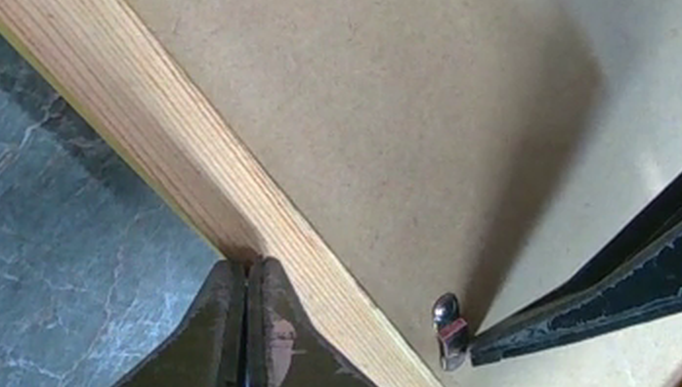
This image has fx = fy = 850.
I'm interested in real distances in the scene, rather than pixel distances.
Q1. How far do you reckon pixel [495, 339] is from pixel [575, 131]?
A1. distance from pixel [495, 339] to pixel [575, 131] is roughly 5.1 cm

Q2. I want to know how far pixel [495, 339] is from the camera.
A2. The camera sees pixel [495, 339] at a depth of 19.4 cm.

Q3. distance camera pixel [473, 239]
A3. The depth at pixel [473, 239] is 19.5 cm.

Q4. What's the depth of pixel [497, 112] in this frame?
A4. Relative to the camera, pixel [497, 112] sits at a depth of 18.3 cm.

